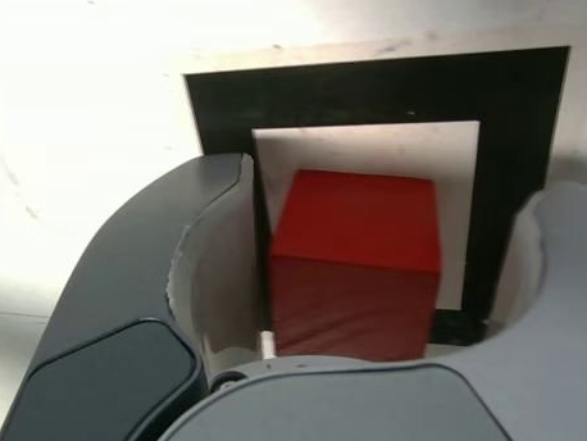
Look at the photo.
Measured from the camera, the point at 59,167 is 16.9 centimeters away.
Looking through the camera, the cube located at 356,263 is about 12.0 centimeters away.
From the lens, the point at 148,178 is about 16.5 centimeters away.
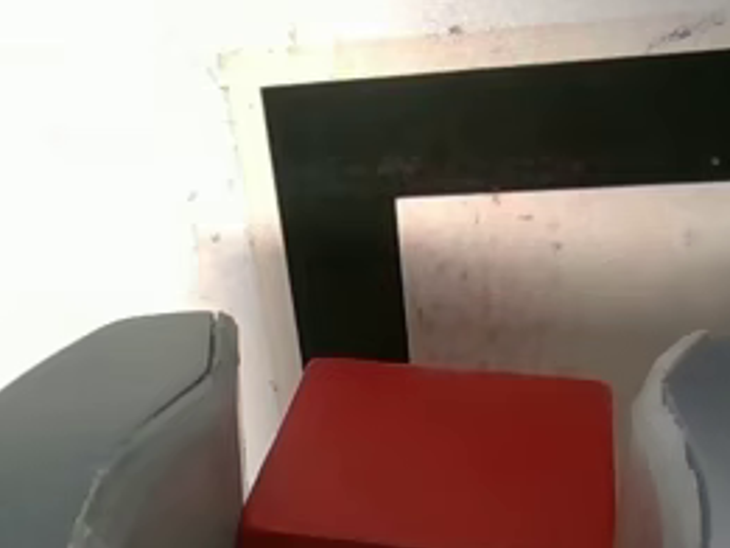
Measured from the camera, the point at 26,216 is 17.9 centimeters away.
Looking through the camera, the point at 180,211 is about 17.4 centimeters away.
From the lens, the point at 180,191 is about 17.3 centimeters away.
